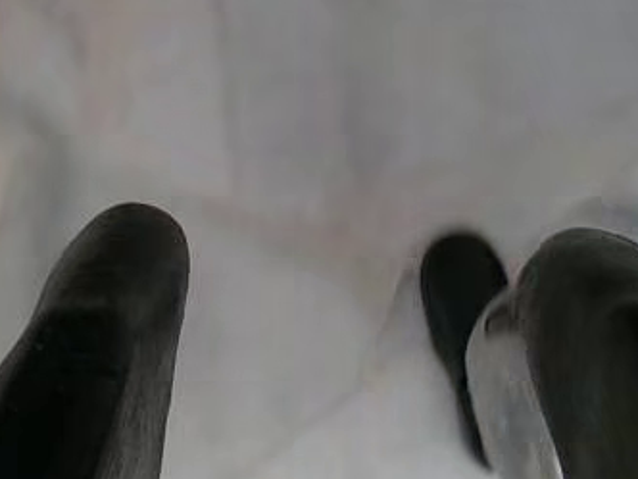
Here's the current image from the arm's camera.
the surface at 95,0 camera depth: 24.7 in
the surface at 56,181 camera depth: 25.5 in
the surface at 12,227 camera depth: 25.8 in
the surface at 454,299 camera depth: 24.3 in
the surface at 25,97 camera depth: 25.3 in
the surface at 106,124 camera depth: 25.2 in
